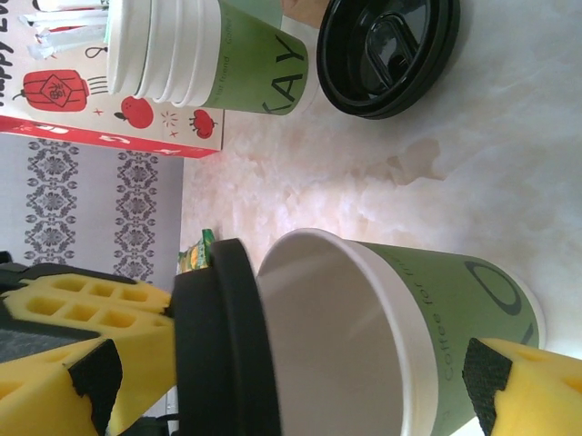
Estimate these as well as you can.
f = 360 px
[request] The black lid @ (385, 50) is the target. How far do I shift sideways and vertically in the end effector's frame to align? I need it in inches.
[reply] 2.2 in right, then 2.9 in up
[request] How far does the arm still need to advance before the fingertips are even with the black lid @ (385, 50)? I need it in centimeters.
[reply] 17.0 cm
